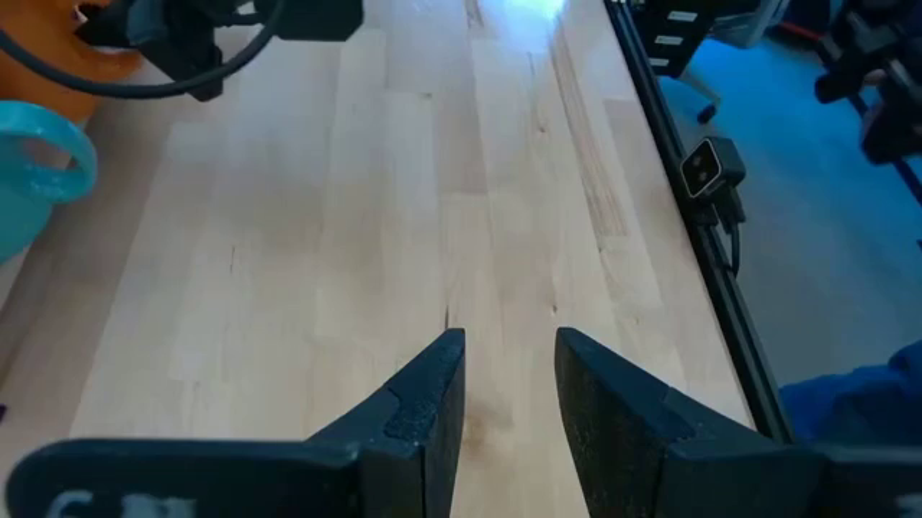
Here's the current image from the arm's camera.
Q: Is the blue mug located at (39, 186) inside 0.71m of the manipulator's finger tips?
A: yes
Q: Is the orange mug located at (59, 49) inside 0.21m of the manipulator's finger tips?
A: no
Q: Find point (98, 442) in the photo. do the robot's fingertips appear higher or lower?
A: higher
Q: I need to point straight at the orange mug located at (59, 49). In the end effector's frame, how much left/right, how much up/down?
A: left 0.285m, then up 0.085m
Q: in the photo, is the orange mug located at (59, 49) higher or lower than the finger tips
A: higher
